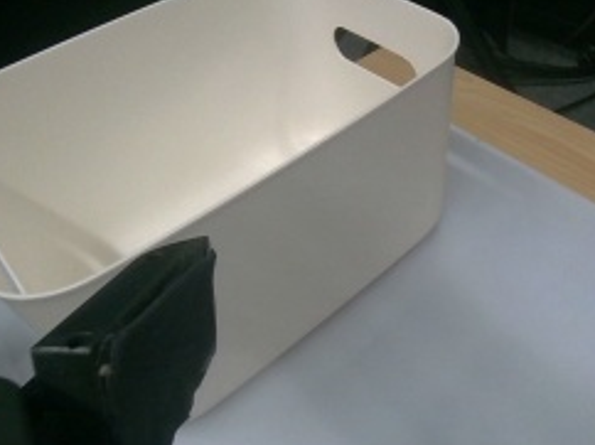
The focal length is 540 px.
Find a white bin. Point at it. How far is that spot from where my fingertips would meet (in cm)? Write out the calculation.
Where the fingertips would meet: pixel (412, 271), depth ≈ 11.2 cm
White bin: pixel (195, 124), depth ≈ 39.7 cm
Forward = object depth − fingertip depth = 39.7 − 11.2 = 28.5 cm
Right of the fingertips ≈ -13.9 cm
Down from the fingertips ≈ -9.3 cm
Straight-line distance = √(forward² + right² + down²) = √(28.5² + (-13.9)² + (-9.3)²) = 33.0 cm
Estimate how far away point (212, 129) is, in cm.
40.9
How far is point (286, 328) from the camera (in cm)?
30.8
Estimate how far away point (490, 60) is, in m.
1.489
